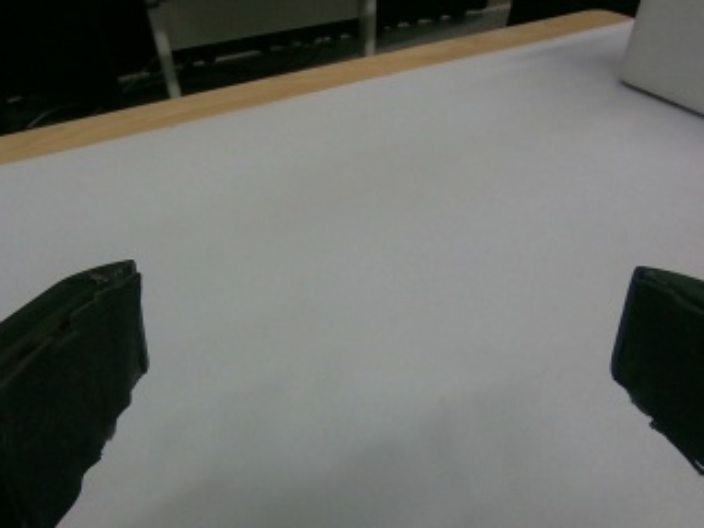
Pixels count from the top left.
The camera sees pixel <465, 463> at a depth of 7 inches.
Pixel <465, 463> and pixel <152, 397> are 5 inches apart.
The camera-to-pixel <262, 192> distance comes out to 12 inches.
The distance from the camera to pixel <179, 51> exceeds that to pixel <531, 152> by 63 inches.
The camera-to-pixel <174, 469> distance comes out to 7 inches.
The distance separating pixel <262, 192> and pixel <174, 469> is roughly 7 inches.
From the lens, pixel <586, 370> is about 8 inches away.
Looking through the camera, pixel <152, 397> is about 8 inches away.
